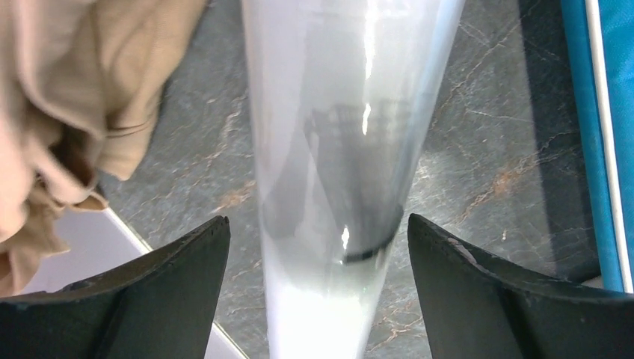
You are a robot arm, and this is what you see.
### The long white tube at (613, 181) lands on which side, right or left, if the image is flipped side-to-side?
left

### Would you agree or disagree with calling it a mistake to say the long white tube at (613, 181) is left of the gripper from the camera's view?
agree

